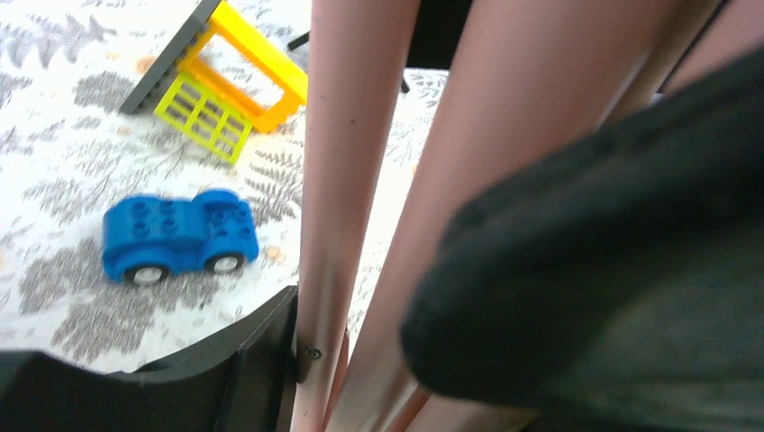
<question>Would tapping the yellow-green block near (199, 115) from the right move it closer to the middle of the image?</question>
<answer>No</answer>
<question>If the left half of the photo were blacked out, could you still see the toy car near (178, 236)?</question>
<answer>No</answer>
